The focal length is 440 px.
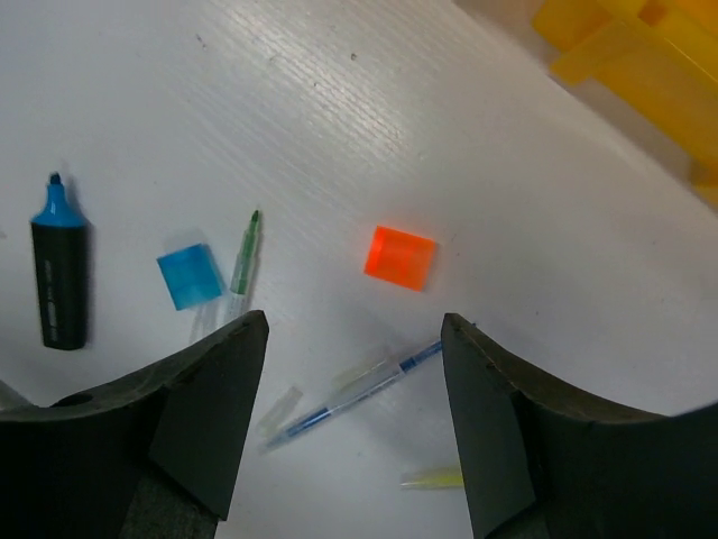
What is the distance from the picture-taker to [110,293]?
9.84 inches

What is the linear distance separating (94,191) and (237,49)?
0.360ft

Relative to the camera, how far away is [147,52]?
0.725 ft

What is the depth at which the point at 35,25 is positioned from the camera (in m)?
0.224

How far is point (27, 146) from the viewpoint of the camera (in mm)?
237

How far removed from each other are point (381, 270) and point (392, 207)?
0.032 meters

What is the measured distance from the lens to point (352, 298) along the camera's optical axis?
0.776 feet

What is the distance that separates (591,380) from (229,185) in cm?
21.8

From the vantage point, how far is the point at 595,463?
0.050 meters

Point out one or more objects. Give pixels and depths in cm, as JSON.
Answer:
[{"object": "thin green-tipped pen", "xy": [245, 253], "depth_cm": 23.2}, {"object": "small orange plastic square", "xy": [402, 257], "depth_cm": 22.4}, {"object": "blue-inked pen", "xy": [359, 387], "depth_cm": 24.7}, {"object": "small blue square", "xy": [189, 277], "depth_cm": 23.5}]

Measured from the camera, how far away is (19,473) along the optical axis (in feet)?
0.166

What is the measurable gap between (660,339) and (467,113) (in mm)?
153

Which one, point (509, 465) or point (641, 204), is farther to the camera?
point (641, 204)

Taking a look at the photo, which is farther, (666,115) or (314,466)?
(314,466)

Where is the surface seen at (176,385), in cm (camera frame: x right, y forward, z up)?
(-3.7, 8.4, -2.3)

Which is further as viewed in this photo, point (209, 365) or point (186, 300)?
point (186, 300)

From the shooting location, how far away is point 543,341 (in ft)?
0.760

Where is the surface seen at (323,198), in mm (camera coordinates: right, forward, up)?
(-23, 227, 35)
